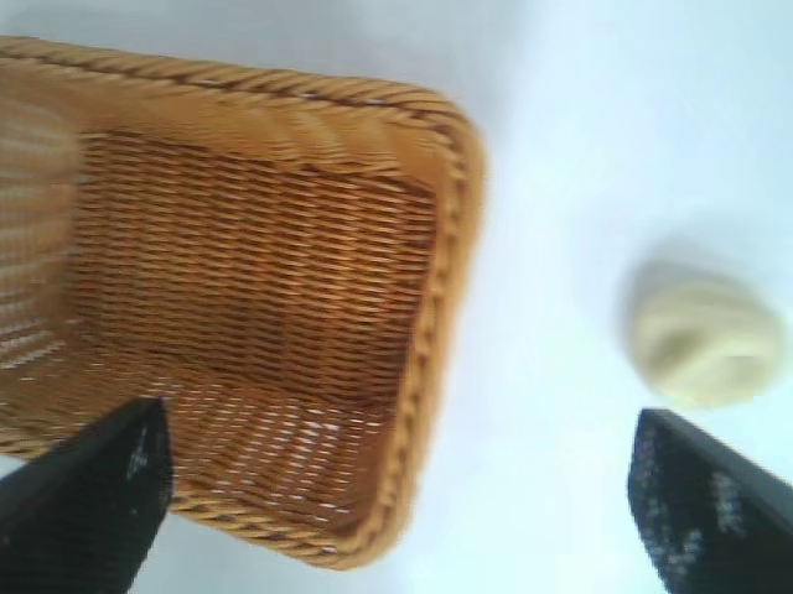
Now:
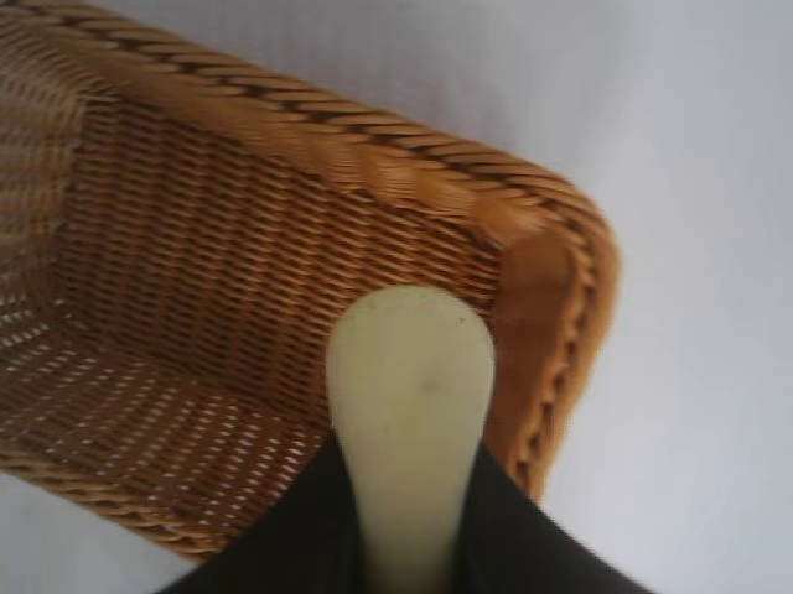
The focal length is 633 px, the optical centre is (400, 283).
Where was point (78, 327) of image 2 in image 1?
[90, 339]
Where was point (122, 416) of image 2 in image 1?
[116, 403]
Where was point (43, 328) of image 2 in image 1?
[58, 344]
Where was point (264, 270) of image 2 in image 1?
[233, 255]
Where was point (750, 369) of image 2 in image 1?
[697, 266]
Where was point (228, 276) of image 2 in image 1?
[205, 268]
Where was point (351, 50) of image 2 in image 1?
[282, 51]
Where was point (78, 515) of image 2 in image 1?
hidden
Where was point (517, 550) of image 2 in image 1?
on the gripper
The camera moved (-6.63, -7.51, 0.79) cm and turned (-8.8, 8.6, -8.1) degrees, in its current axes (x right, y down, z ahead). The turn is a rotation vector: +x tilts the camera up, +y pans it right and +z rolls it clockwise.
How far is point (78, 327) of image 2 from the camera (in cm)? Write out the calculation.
Same point in image 1: (90, 339)
Lens distortion: small
Without the rotation = (90, 339) rotated by (8.8, -8.6, 8.1) degrees = (-38, 187)
Parallax in y = 187 - 327 = -140 px
Pixels from centre = 187 - 283 = -96 px
Depth = (focal length * move down - pixels from centre * move ahead) / parallax = (633 * (-7.51) - (-96) * 0.79) / (-140) = (-4753.83 - (-75.84)) / (-140) = -4677.99 / (-140) = 33.4 cm
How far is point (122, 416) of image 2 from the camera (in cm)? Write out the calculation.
Same point in image 1: (116, 403)
Lens distortion: small
Without the rotation = (116, 403) rotated by (8.8, -8.6, 8.1) degrees = (-11, 260)
Parallax in y = 260 - 416 = -156 px
Pixels from centre = 260 - 283 = -23 px
Depth = (focal length * move down - pixels from centre * move ahead) / parallax = (633 * (-7.51) - (-23) * 0.79) / (-156) = (-4753.83 - (-18.17)) / (-156) = -4735.66 / (-156) = 30.4 cm
